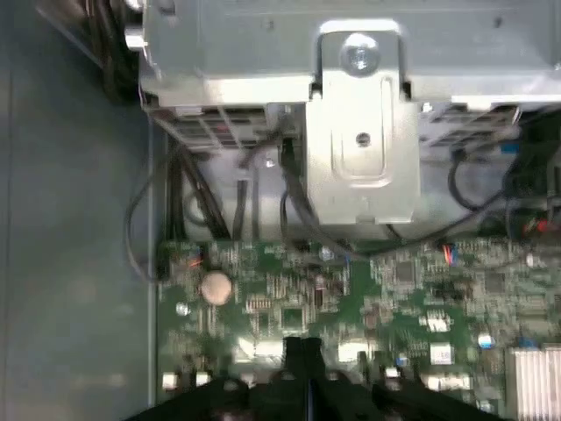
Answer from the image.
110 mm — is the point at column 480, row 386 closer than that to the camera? no
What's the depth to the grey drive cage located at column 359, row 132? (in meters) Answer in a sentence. The grey drive cage located at column 359, row 132 is at a depth of 0.149 m.
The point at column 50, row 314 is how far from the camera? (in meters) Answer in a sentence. The point at column 50, row 314 appears at a camera distance of 0.126 m.
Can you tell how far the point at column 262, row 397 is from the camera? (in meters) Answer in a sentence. Looking through the camera, the point at column 262, row 397 is about 0.097 m away.
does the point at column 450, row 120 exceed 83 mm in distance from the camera yes
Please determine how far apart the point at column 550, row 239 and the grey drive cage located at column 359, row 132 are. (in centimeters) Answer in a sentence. distance from the point at column 550, row 239 to the grey drive cage located at column 359, row 132 is roughly 16.6 cm
